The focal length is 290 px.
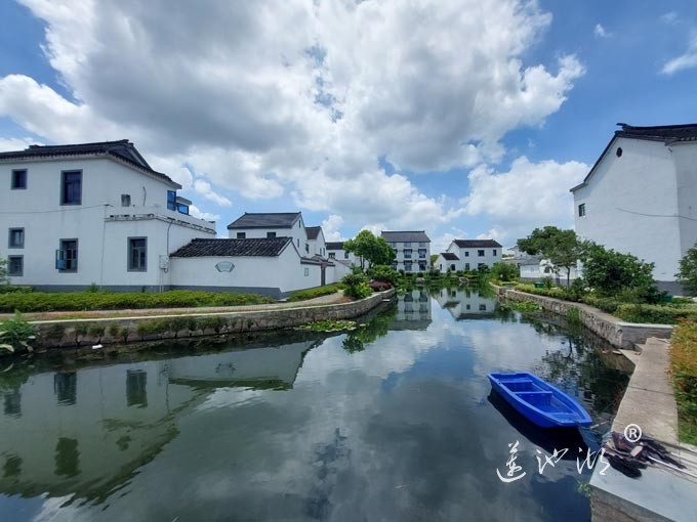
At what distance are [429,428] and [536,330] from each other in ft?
38.1

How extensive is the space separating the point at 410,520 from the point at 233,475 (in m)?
2.68

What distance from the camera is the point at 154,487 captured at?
4238 millimetres

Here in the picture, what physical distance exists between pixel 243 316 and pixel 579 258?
1928 centimetres

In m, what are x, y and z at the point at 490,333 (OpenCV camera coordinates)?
(6.78, 3.45, 14.02)

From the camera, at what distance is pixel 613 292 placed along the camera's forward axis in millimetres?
14062

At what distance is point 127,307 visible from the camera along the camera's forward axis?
14.2 m

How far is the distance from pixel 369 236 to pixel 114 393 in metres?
36.9

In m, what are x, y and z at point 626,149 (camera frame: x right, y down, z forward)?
(18.10, -7.23, 19.09)

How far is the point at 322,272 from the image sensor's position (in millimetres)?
28000

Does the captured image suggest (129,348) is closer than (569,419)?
No

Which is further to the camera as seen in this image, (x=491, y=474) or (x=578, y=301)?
(x=578, y=301)

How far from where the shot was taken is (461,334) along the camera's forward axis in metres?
13.9

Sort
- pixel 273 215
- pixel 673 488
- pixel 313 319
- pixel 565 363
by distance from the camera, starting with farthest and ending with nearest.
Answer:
pixel 273 215 > pixel 313 319 > pixel 565 363 > pixel 673 488

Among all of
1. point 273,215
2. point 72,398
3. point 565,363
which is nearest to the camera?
point 72,398

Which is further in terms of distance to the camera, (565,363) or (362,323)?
(362,323)

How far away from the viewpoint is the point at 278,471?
4.60 m

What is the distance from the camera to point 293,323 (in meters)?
14.8

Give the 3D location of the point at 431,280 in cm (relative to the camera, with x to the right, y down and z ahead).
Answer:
(1450, 351, 5159)

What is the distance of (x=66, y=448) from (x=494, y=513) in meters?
7.00

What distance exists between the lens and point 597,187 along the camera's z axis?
71.9ft

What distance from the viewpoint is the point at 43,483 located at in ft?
14.2

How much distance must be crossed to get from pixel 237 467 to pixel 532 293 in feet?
83.4
